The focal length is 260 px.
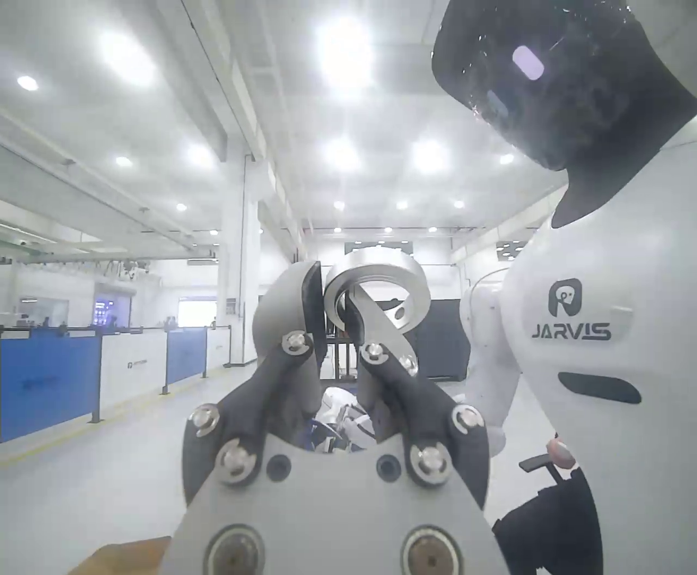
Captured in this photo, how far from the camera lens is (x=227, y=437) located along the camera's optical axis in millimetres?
69

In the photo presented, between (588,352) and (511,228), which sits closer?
(588,352)

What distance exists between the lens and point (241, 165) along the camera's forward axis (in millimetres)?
6051

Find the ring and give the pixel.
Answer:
[419, 283]

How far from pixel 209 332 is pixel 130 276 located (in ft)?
8.936

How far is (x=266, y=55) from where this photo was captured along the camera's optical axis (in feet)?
13.611

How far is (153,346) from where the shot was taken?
416.5cm

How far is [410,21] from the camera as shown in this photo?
3.530 meters

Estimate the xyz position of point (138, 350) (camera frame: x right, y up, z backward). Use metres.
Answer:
(-3.056, -0.973, -3.859)

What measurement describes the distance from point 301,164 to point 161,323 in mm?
5218

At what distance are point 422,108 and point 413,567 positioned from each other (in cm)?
616.6

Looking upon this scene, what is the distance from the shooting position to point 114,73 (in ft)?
11.602

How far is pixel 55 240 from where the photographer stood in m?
5.460

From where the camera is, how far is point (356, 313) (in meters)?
0.115

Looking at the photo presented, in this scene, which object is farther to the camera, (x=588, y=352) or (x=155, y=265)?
(x=155, y=265)

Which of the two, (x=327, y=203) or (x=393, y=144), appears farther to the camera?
(x=327, y=203)

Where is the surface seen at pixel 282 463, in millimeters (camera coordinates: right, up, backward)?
(-14, -44, -64)

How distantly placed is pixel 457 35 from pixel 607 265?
0.905 ft
